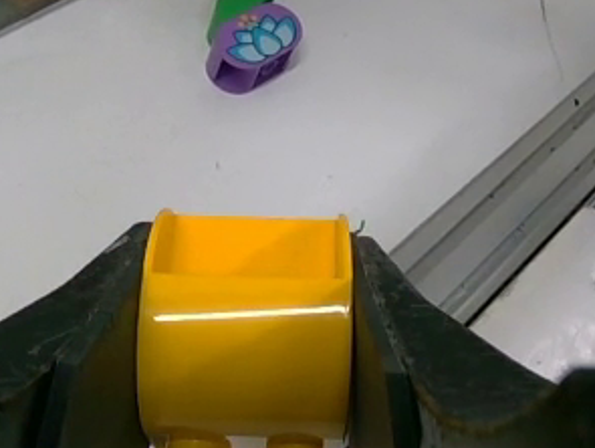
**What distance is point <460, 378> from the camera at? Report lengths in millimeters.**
81 millimeters.

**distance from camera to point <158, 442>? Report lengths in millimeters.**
128 millimeters.

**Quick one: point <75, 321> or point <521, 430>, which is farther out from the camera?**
Point <75, 321>.

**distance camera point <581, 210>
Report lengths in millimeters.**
548 millimeters.

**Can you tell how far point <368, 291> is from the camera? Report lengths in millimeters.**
112 millimeters.

